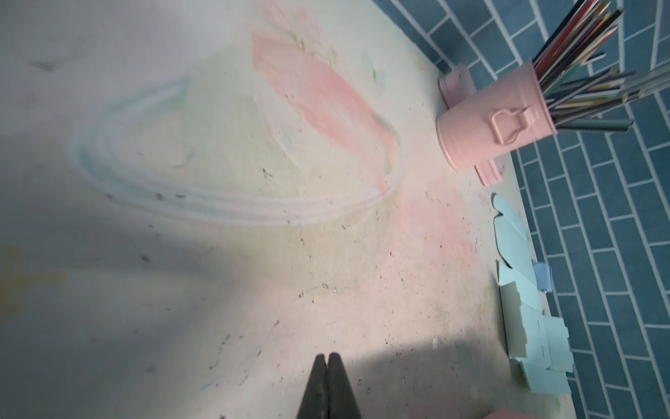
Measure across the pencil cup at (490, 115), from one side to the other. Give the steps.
Actual size ≈ 8.5 cm
Edge pixels: (480, 91), (505, 152)
Size in the image = √((505 - 480)² + (152 - 91)²) = 66 px
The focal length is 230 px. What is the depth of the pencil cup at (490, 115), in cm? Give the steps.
Distance from the camera = focal length · actual size / size in the image = 230 · 8.5 / 66 = 29.6 cm
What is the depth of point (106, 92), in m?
0.116
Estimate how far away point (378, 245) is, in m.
0.218
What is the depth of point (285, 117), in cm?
18.3
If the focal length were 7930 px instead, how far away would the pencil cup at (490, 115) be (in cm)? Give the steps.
Distance from the camera = focal length · actual size / size in the image = 7930 · 8.5 / 66 = 1021.3 cm
